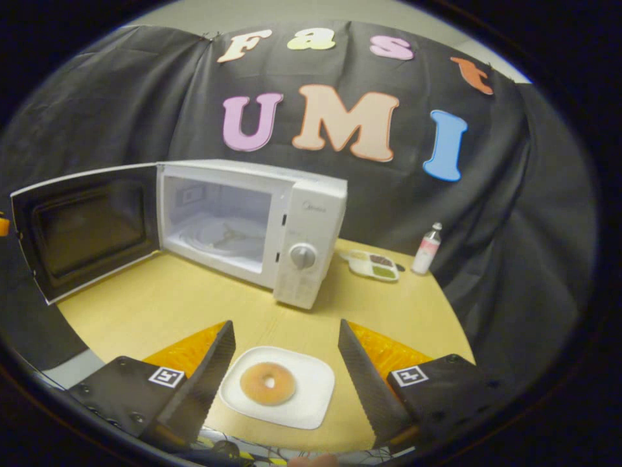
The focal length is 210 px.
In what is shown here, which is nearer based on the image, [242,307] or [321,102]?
[242,307]

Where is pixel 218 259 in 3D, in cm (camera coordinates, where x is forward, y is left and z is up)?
(41.4, 20.0, -6.3)

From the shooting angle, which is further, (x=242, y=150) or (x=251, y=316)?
(x=242, y=150)

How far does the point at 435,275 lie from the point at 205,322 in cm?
89.2

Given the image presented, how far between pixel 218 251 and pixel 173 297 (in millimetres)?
156

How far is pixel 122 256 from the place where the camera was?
1.065 feet

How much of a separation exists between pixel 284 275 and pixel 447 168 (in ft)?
2.365

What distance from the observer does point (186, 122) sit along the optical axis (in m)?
0.746

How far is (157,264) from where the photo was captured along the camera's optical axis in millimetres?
398

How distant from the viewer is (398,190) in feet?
2.306

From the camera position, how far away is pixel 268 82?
2.058ft

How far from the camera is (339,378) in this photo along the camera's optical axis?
247mm

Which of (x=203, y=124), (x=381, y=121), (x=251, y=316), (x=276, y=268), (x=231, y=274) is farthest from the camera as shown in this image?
(x=203, y=124)

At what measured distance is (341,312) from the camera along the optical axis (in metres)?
0.407

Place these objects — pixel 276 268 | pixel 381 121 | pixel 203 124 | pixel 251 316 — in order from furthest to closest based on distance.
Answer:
pixel 203 124 > pixel 381 121 > pixel 276 268 > pixel 251 316

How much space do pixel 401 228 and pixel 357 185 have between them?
0.831 ft

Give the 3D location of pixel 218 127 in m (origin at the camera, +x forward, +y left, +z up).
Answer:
(0.737, 0.390, 0.534)

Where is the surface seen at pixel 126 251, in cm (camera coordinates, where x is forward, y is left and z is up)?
(33.4, 42.1, -4.6)

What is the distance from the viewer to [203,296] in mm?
358

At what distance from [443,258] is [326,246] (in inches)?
27.78

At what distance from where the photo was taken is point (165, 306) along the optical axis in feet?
0.972

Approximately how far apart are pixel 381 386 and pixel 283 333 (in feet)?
0.972
